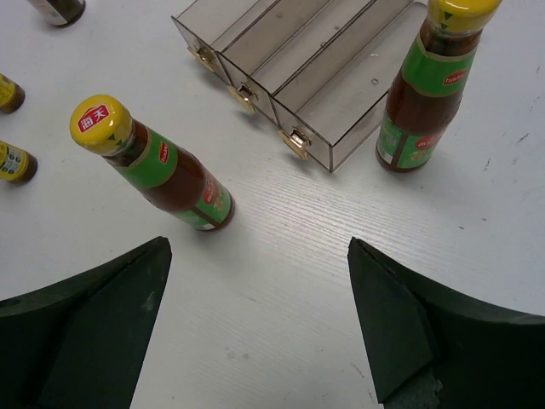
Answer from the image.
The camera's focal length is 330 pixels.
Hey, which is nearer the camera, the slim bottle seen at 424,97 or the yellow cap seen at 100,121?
The yellow cap.
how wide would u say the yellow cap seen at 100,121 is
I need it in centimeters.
Around 3.1 cm.
